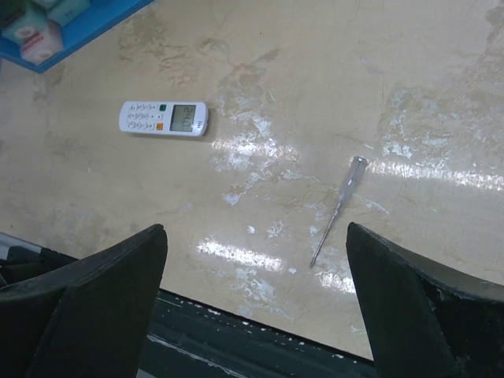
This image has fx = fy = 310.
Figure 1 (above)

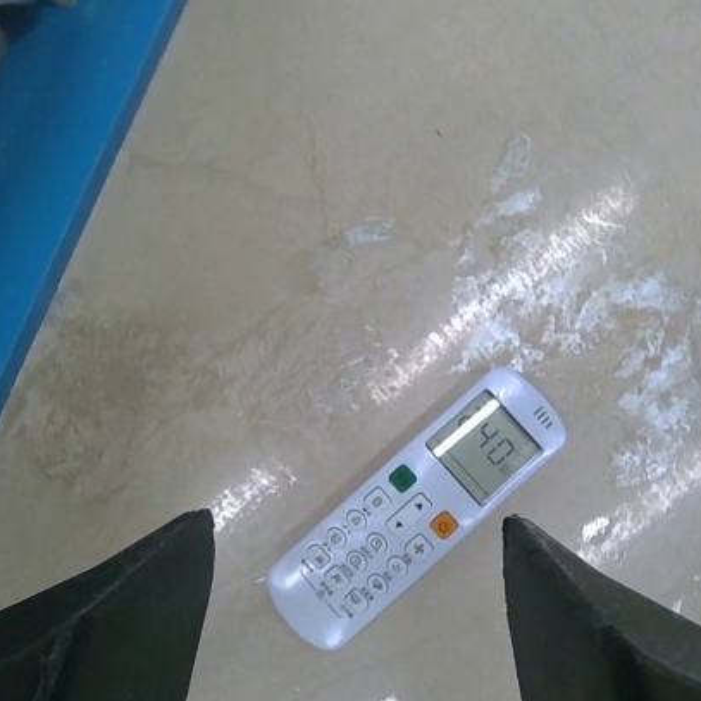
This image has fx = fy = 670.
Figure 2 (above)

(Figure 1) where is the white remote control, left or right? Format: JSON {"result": "left"}
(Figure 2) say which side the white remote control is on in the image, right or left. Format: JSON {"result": "right"}
